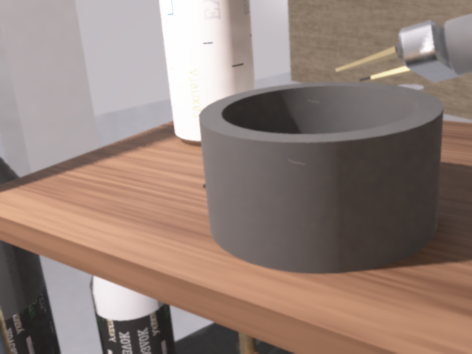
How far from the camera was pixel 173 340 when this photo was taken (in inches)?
18.73

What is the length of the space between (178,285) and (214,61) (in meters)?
0.161

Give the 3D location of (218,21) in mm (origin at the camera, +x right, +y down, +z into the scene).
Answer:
(-10, -87, 319)

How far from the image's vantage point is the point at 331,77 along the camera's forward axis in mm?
5297

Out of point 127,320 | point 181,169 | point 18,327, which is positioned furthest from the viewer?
point 127,320

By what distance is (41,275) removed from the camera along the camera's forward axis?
0.405 meters

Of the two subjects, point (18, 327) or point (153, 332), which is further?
point (153, 332)

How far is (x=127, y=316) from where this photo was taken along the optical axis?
43.4 cm

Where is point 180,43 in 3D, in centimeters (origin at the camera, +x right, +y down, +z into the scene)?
(-3.2, -7.7, 32.6)

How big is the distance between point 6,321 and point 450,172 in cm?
28.9

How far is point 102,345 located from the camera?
1.507 ft

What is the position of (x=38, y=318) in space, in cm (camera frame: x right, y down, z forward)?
(-13.7, 9.8, 39.6)

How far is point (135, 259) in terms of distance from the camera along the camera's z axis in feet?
0.715

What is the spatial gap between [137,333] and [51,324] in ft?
0.212

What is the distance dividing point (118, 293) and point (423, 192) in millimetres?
288

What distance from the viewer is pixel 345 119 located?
0.857 feet

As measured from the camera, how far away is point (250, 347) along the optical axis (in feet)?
1.768

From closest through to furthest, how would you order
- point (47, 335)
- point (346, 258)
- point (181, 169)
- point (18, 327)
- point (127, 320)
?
1. point (346, 258)
2. point (181, 169)
3. point (18, 327)
4. point (47, 335)
5. point (127, 320)

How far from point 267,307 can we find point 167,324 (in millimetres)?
298

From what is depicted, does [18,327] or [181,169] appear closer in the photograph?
[181,169]

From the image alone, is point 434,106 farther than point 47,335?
No

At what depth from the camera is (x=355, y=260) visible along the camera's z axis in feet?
0.644

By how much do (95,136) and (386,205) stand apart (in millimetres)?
2544
